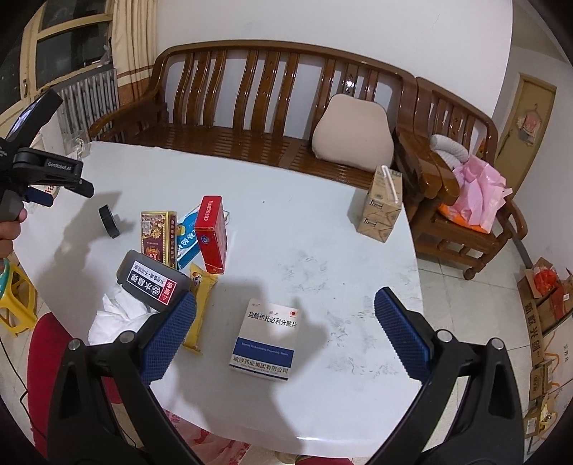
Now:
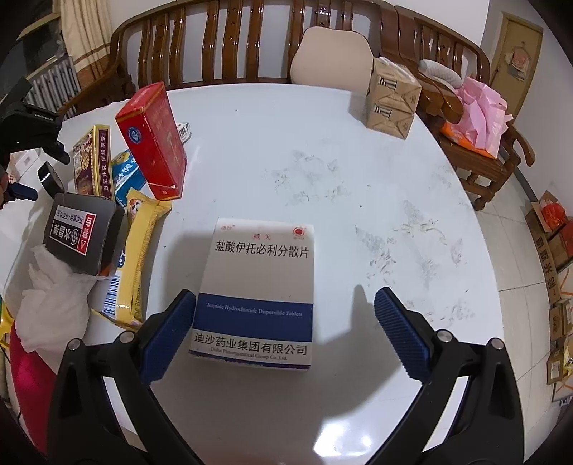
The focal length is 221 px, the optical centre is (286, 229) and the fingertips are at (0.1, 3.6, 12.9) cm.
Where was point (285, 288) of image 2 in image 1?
[282, 341]
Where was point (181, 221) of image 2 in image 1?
[224, 290]
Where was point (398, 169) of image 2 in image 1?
[369, 271]
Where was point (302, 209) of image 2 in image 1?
[298, 296]
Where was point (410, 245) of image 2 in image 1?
[360, 325]
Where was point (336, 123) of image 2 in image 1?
[334, 225]
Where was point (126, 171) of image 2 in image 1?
[185, 245]
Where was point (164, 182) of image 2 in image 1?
[216, 265]
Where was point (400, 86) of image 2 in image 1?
[385, 207]
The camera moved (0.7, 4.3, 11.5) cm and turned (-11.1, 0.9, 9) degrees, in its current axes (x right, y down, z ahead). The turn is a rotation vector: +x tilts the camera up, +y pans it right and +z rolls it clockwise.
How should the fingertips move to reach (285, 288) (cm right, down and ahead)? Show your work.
Match in image 1: (282, 341)
Lens distortion: small
Without the rotation = (282, 341) rotated by (11.1, -0.9, -9) degrees = (292, 291)
Disparity in x = 292 - 285 = 7 px, too small to triangulate
Depth by eye ≈ 10.8 cm
Right of the camera = (x - centre x) × depth / focal length = (285 - 286) × 10.8 / 221 = 0.0 cm
Down from the camera = (y - centre y) × depth / focal length = (288 - 229) × 10.8 / 221 = 2.9 cm
Offset = (right, down, depth) - fingertips = (0.0, 2.9, 10.8) - (0.1, 3.6, 12.9) = (-0.1, -0.7, -2.1) cm
Would closing now pinch that exact spot? maybe
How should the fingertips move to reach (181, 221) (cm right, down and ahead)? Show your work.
Match in image 1: (224, 290)
Lens distortion: too large to triangulate
Depth by eye ≈ 15.5 cm
Right of the camera ≈ -8.1 cm
Down from the camera ≈ -0.6 cm
Offset = (right, down, depth) - fingertips = (-8.1, -0.6, 15.5) - (0.1, 3.6, 12.9) = (-8.2, -4.2, 2.6) cm
Would closing now pinch that exact spot? no
